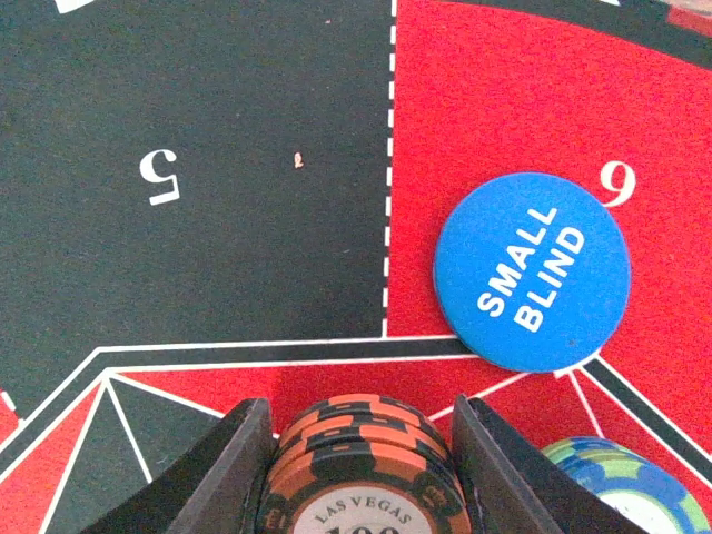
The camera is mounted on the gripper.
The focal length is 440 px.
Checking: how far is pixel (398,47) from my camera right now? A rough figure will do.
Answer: about 11 cm
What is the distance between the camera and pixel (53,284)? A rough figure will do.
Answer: about 10 cm
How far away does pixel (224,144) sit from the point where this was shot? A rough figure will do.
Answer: about 11 cm
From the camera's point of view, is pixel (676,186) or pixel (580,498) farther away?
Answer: pixel (676,186)
